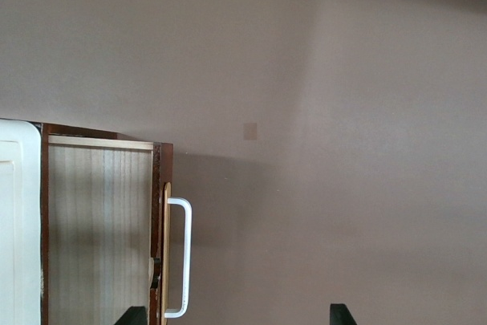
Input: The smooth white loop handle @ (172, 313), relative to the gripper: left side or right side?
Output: left
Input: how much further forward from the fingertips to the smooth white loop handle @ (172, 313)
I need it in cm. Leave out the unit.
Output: 24.6
